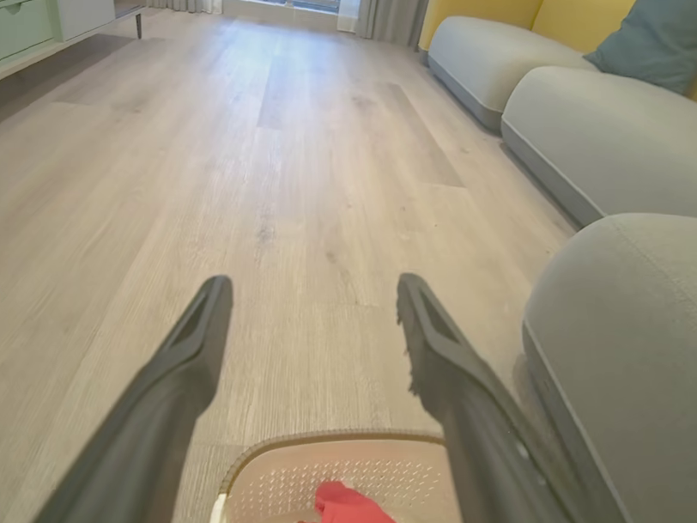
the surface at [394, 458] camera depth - 49.9 centimetres
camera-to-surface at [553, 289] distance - 66.8 centimetres
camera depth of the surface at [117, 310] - 73.9 centimetres
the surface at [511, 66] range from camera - 172.9 centimetres
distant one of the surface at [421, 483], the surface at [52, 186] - the surface at [52, 186]
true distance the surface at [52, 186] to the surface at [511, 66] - 171.2 centimetres
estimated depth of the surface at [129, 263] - 83.9 centimetres
